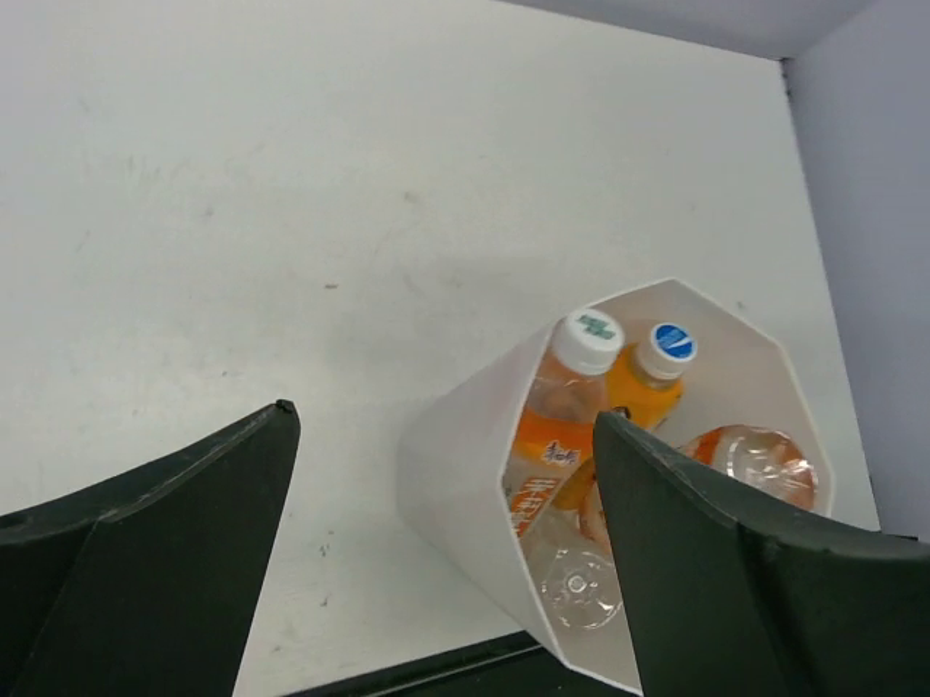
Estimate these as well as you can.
**Relative to the gripper, how far over to the left or right is the bottle @ (567,398)?
A: 0.06 m right B: 0.06 m left**
A

**Could you estimate how far the bottle @ (567,398) is from the camera?
A: 0.29 m B: 0.74 m C: 0.46 m D: 0.18 m**
A

